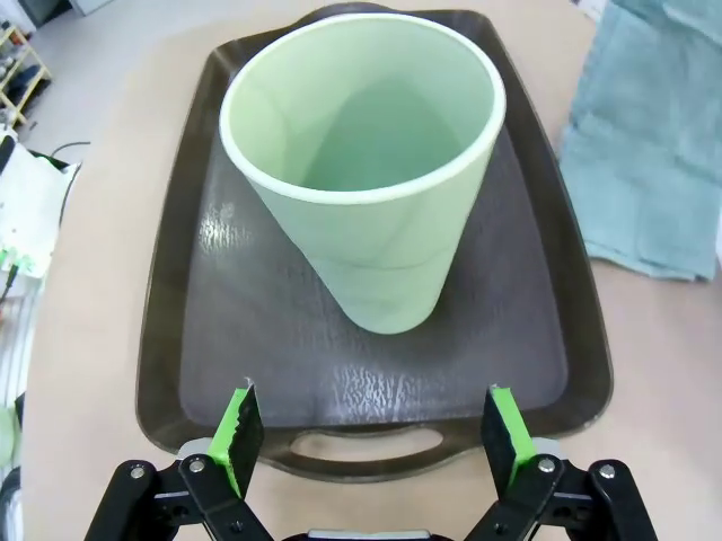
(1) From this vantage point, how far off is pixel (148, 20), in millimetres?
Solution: 2171
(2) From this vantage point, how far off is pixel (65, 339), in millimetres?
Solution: 278
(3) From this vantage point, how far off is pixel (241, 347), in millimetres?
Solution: 254
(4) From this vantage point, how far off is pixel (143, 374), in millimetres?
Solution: 232
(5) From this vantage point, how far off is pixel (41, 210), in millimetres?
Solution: 427
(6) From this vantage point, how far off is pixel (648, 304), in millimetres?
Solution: 236
